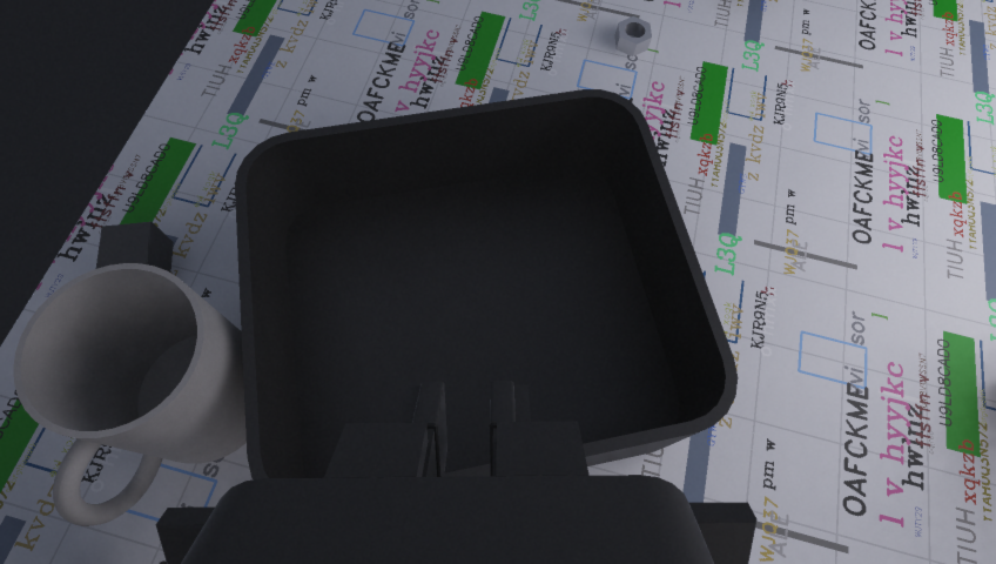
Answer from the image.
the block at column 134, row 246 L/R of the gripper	Left
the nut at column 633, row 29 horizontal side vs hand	Right
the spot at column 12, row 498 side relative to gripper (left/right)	Left
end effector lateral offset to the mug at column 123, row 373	Left: 20.7 cm
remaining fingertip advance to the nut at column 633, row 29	37.5 cm
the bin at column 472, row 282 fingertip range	22.2 cm
